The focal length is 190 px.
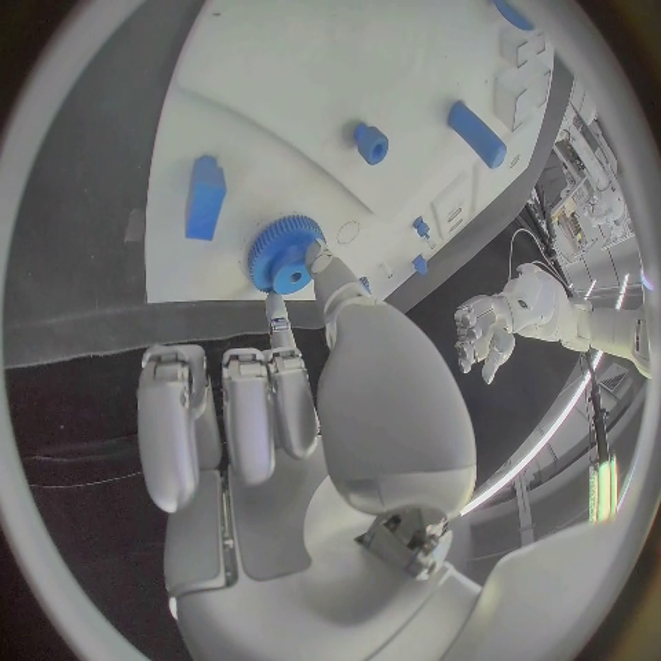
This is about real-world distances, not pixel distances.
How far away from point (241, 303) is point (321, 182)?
0.374ft

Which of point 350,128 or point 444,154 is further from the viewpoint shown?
point 444,154

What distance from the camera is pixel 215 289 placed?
5.01 inches

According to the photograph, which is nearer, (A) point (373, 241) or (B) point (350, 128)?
(B) point (350, 128)

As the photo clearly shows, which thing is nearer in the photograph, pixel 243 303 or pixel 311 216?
pixel 311 216

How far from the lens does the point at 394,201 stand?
0.402 ft

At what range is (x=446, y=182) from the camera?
14.3 cm

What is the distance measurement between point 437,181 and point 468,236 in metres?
0.277

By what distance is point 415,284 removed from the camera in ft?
1.357

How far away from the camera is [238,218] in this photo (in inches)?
3.63

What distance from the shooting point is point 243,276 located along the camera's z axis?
13.2 centimetres

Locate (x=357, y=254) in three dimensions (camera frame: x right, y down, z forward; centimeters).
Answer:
(3.5, -6.4, 18.7)

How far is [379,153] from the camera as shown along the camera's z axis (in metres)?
0.068

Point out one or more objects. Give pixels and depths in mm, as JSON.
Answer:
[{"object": "gear", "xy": [285, 255], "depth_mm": 113}]

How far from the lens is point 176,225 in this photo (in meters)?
0.074

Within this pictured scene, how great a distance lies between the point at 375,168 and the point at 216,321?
0.171 meters

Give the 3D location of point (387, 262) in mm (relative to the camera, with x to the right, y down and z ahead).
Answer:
(87, -74, 238)

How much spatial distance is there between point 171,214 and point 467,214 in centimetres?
33.2
